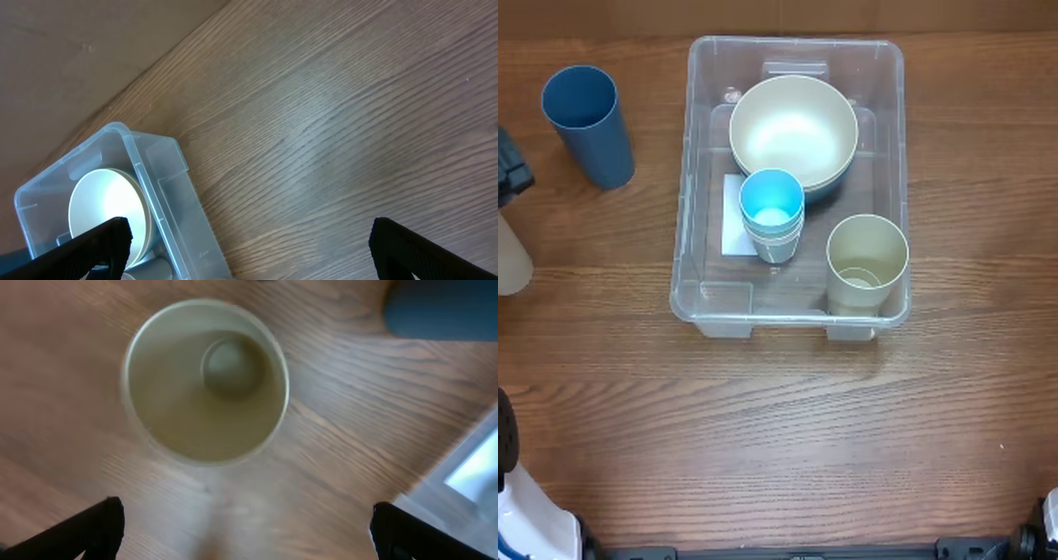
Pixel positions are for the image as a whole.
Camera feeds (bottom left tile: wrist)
If the gripper were to line up with the dark blue cup @ [440, 312], would it shift left or right?
right
In the wrist camera, up or down from the end effector centerline, how far is the dark blue cup @ [440, 312], in metres? Count down as positive.
-0.063
